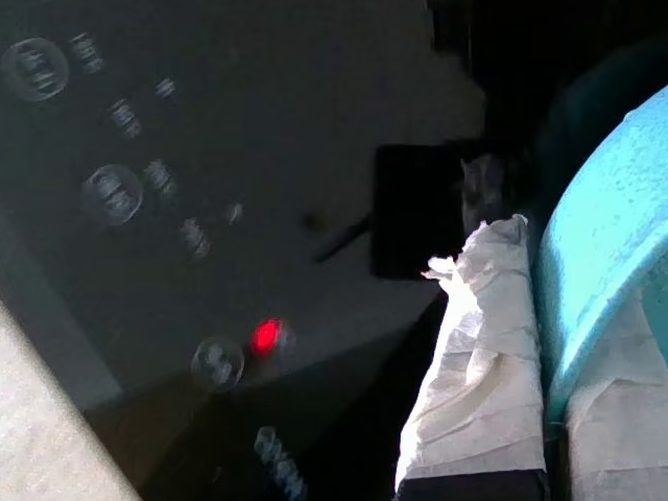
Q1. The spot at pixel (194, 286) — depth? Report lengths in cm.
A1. 18.6 centimeters

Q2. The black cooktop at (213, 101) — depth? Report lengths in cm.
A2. 17.6 centimeters

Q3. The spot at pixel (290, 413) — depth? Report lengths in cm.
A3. 19.2 centimeters

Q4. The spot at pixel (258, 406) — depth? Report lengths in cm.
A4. 19.2 centimeters

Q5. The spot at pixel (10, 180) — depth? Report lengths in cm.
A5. 18.4 centimeters

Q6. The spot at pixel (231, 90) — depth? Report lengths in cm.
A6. 17.5 centimeters

